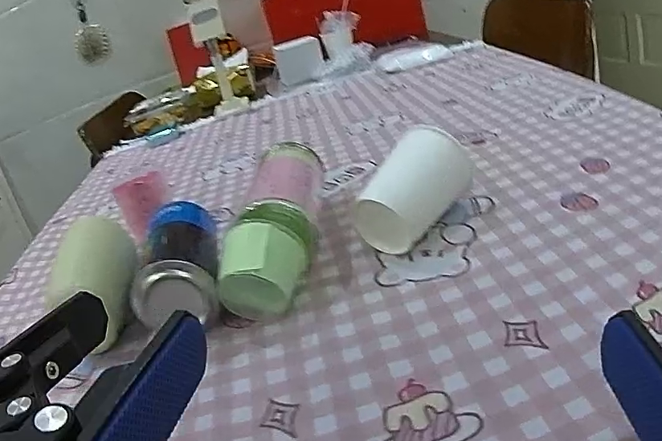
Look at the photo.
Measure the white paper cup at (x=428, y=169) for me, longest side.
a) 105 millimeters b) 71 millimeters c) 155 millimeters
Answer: a)
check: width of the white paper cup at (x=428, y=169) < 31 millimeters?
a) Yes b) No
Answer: b)
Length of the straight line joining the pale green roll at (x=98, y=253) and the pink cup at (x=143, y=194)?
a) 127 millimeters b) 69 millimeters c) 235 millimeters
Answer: a)
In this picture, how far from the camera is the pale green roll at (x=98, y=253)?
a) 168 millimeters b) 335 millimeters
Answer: b)
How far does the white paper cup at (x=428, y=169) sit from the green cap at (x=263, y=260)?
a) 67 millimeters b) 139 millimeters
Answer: b)
